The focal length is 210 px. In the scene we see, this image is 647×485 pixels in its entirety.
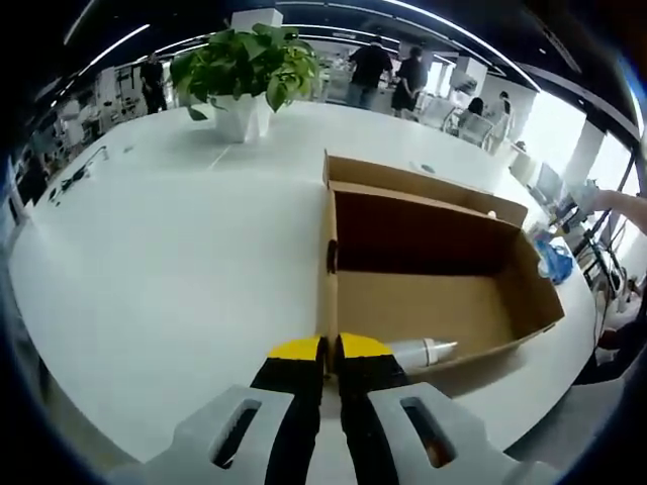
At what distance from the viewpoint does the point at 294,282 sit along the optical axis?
0.741 ft

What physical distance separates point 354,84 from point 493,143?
234.5 cm

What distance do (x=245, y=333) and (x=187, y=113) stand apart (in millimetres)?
993

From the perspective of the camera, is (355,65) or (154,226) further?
(355,65)

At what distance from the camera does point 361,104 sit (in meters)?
2.31

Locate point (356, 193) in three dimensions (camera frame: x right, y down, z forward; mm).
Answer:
(23, -43, 191)

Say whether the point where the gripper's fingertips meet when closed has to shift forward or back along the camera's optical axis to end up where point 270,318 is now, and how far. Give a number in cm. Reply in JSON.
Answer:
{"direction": "forward", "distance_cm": 6.9}

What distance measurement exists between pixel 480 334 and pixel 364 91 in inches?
109.62

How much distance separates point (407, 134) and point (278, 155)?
53.5 centimetres

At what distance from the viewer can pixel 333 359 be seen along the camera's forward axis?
0.319 feet

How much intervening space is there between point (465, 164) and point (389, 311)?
68.0 centimetres

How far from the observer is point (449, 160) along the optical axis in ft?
1.97

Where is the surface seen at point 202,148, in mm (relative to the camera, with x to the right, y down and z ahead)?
(-317, -228, 421)

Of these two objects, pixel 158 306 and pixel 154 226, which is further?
pixel 154 226

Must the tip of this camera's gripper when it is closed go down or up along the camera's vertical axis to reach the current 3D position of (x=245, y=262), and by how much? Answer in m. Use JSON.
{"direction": "up", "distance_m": 0.026}

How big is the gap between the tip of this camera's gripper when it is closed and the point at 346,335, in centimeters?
2.6

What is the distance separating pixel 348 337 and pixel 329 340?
1.1 centimetres

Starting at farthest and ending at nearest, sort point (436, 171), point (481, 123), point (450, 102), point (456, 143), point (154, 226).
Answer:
point (481, 123), point (450, 102), point (456, 143), point (436, 171), point (154, 226)

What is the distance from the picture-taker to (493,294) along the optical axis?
24.5cm

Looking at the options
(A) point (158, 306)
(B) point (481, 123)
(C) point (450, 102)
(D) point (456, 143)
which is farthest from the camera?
(B) point (481, 123)

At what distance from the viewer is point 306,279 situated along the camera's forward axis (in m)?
0.23

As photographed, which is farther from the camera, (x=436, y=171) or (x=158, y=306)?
(x=436, y=171)

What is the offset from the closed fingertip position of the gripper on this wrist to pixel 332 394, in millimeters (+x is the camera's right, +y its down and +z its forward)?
(3, 80, 22)

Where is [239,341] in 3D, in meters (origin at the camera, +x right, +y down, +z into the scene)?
(-0.086, 0.094, 0.171)

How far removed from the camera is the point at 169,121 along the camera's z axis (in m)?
0.60

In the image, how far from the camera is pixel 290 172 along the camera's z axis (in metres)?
0.38

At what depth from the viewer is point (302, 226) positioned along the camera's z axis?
284mm
